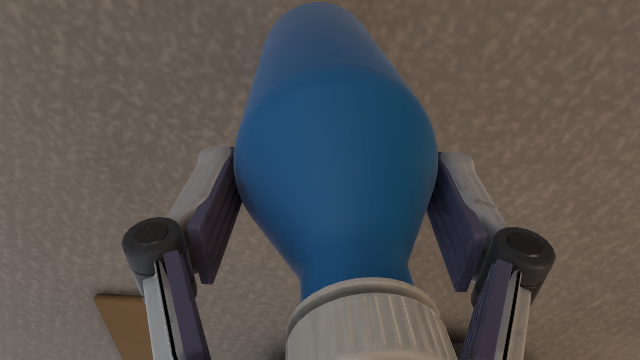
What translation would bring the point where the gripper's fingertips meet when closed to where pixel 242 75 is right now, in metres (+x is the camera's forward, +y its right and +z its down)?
(0.211, -0.077, -0.100)

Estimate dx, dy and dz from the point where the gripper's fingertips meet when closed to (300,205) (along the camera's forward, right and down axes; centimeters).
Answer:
(-4.3, -1.0, 0.3)

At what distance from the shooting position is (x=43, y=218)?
0.46 meters

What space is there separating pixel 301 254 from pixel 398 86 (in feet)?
0.20

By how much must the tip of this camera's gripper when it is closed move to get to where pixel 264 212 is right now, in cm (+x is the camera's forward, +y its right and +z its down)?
(-3.0, -2.1, 0.6)

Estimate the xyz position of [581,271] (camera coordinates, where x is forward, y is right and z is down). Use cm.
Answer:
(48.6, 33.8, 11.8)

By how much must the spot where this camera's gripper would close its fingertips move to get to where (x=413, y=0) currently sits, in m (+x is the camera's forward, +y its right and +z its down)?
(0.170, 0.071, -0.150)

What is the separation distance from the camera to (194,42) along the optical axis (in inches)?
13.05

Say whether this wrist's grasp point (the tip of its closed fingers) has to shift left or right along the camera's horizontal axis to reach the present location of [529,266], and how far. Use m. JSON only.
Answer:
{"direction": "right", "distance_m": 0.046}

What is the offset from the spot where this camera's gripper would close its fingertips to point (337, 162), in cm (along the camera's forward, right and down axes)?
(-4.1, -0.1, -0.8)

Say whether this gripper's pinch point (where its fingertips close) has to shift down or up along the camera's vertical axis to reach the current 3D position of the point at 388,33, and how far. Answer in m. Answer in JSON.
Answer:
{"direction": "up", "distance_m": 0.129}

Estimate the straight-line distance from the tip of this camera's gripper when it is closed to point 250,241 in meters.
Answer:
0.36

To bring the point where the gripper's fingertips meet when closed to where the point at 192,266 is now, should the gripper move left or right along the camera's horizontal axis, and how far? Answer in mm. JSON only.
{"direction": "left", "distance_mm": 45}

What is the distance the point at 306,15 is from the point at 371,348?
0.572ft

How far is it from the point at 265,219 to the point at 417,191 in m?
0.04

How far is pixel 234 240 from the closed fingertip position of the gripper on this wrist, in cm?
36.2

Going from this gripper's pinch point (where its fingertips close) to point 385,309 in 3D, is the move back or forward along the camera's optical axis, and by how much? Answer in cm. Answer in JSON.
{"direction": "back", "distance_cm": 7.2}

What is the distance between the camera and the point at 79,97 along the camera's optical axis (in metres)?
0.36

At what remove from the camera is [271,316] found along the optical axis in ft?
1.84

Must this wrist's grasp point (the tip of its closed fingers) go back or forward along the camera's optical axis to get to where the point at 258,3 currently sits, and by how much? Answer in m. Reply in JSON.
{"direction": "forward", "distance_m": 0.175}
